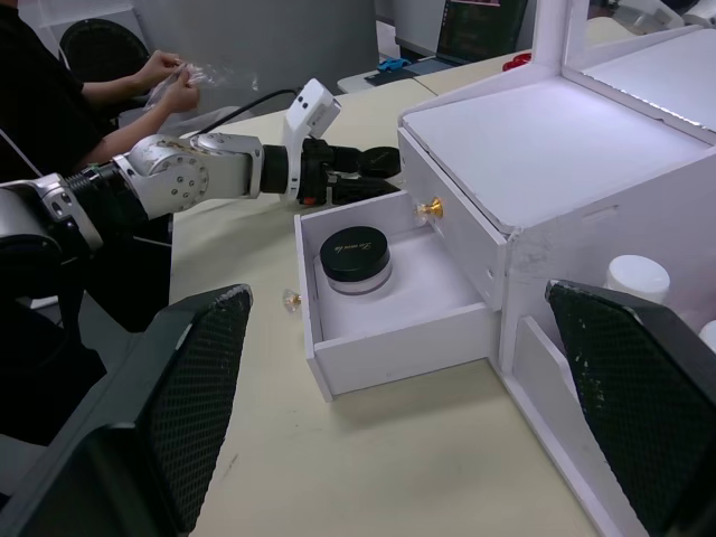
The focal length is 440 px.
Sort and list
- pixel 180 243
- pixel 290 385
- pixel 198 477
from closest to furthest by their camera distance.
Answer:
pixel 198 477 < pixel 290 385 < pixel 180 243

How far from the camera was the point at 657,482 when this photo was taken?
2.65 inches

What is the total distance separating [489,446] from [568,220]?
134 millimetres

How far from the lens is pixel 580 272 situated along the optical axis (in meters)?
0.229

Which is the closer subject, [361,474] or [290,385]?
[361,474]

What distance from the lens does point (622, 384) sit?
75mm

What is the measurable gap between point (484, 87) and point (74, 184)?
0.328 m

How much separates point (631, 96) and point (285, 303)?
27.9 cm

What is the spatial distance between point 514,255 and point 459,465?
123mm

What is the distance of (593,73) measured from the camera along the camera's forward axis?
297 millimetres

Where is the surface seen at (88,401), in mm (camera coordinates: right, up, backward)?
(-36, -18, -59)

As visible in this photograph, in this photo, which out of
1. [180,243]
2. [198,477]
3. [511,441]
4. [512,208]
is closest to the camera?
[198,477]

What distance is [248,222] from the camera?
1.553 feet

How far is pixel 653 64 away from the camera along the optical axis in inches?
11.37

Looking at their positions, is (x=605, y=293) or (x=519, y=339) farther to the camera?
(x=519, y=339)

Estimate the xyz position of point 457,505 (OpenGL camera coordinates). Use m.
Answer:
(0.053, -0.126, -0.228)

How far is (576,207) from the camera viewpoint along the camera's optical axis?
0.204m

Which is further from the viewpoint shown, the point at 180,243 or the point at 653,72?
the point at 180,243

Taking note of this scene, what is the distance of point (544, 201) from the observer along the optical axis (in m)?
0.213

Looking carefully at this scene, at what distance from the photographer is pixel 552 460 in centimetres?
23.8

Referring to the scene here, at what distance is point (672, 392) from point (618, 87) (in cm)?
27.6

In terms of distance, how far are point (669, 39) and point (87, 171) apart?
0.456 m

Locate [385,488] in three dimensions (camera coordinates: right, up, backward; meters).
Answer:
(0.016, -0.123, -0.240)
